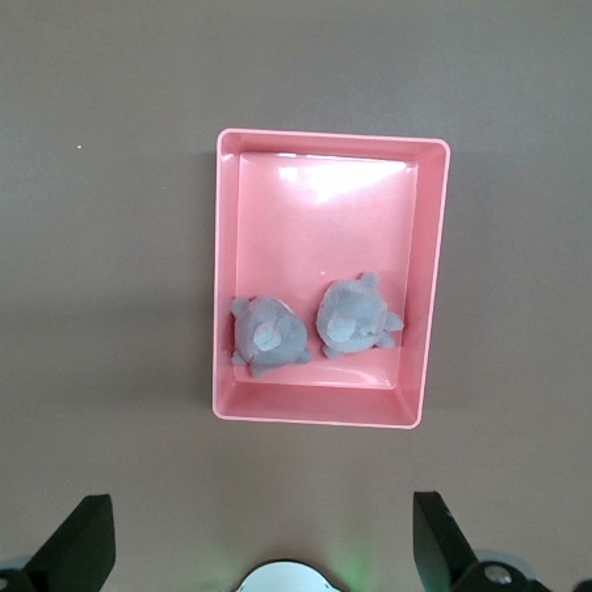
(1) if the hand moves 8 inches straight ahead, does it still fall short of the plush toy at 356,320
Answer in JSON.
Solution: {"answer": true}
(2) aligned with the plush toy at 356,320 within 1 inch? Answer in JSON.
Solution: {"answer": false}
